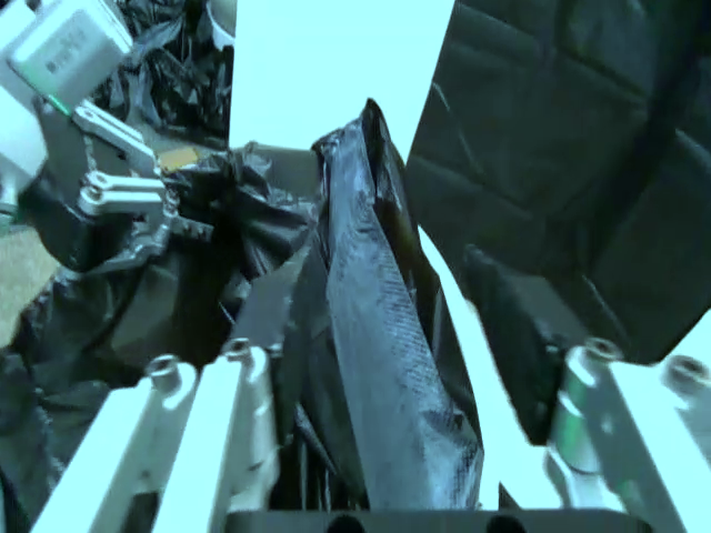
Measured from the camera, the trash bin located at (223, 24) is 39.5 inches away.
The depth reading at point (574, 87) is 12.9 inches.
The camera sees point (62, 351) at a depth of 7.1 inches.
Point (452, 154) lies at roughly 16.0 inches from the camera.
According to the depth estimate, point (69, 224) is 6.5 inches from the camera.
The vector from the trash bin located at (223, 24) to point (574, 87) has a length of 37.8 inches.
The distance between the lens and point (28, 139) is 6.2 inches.
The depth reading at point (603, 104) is 12.7 inches.
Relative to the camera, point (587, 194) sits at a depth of 13.9 inches.
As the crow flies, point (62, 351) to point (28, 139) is 3.1 inches.
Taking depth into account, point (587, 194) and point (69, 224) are 16.2 inches apart.
